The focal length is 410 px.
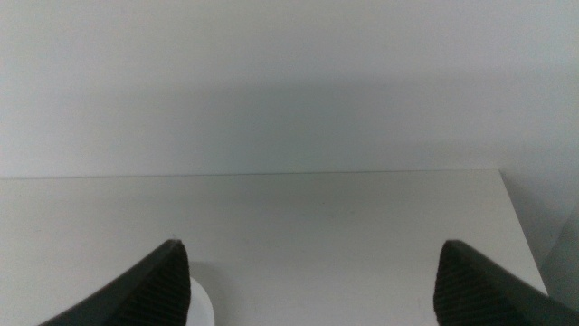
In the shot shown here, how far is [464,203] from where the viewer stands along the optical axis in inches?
24.03

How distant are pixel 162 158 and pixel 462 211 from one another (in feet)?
1.58

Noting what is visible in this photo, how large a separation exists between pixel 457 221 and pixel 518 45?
0.805 ft

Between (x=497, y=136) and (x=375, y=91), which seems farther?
(x=497, y=136)

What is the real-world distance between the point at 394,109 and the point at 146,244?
1.369 ft

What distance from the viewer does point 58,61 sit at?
0.58 meters

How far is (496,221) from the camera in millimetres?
580

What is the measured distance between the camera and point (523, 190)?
2.221 feet

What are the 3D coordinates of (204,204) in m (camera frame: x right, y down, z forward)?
(-0.129, 0.063, 0.664)

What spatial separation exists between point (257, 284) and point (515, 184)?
44.9 centimetres

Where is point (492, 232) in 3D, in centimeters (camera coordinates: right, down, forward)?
(28.9, 9.3, 56.7)

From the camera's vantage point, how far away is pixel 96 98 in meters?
0.62

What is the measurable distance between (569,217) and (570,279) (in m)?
0.11

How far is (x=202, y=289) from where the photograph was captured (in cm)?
53.3

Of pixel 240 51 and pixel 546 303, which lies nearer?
pixel 546 303

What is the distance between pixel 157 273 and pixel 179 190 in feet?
2.02

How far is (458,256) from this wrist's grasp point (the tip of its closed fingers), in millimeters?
41

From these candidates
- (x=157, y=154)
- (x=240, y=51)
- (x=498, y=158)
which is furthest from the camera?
(x=157, y=154)

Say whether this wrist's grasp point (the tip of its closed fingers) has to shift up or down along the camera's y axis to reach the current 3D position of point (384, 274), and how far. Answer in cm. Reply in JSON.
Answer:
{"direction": "down", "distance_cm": 11.1}

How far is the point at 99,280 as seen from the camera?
57.4 cm

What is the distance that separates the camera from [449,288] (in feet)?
0.36

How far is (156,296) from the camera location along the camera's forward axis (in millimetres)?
96

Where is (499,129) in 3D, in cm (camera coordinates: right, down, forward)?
(31.5, -5.2, 59.8)

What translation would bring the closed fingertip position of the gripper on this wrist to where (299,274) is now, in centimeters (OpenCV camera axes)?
(1.5, 11.5, 42.8)

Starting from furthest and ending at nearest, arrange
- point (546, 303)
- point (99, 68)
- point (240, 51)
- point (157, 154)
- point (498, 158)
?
point (157, 154) > point (498, 158) > point (99, 68) > point (240, 51) > point (546, 303)

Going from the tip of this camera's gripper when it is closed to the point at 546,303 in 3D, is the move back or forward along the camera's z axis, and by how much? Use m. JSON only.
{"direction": "back", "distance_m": 0.036}
